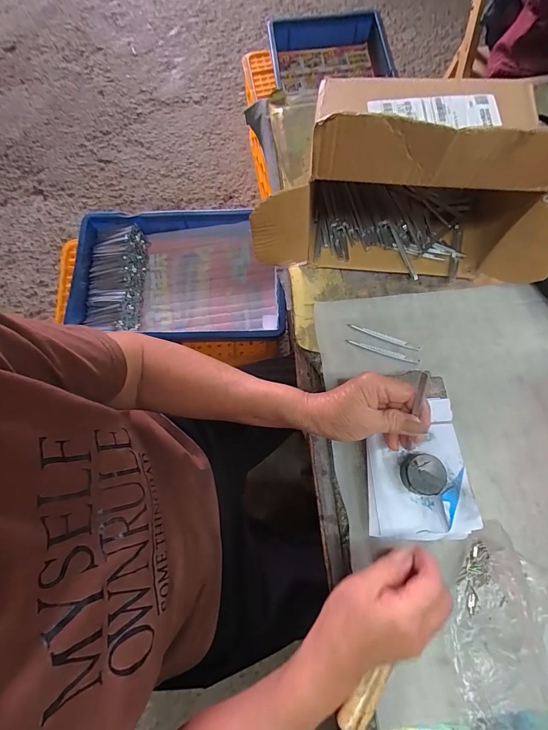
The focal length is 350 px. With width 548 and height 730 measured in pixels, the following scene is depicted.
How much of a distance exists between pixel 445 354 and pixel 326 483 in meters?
0.213

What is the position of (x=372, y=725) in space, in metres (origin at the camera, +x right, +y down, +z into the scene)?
(0.092, 0.338, 0.332)

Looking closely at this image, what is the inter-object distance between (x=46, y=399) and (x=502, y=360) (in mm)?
470

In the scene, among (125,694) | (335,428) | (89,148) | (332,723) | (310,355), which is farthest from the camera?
(89,148)

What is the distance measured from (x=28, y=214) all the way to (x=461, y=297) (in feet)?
3.944

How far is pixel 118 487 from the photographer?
27.5 centimetres

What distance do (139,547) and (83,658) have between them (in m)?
0.073

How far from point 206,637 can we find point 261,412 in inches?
10.42

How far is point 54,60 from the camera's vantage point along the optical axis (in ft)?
3.902

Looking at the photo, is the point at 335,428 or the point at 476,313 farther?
the point at 476,313

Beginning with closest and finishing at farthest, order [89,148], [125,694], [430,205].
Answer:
[125,694], [430,205], [89,148]

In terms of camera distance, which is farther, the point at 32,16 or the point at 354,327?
the point at 32,16

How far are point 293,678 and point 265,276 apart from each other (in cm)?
66.5

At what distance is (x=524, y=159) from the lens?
289 millimetres

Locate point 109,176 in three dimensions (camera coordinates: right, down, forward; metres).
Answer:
(-0.520, -0.595, 1.117)

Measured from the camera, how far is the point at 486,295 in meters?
0.454

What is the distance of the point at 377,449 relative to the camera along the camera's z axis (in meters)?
0.367

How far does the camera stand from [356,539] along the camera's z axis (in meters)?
0.370

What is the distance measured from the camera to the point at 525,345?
43.5cm

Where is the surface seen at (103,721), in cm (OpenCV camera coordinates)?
(-10.3, 21.4, 21.3)

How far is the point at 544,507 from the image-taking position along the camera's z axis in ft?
1.258

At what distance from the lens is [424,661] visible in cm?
34.8

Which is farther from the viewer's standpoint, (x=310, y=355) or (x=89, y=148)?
(x=89, y=148)
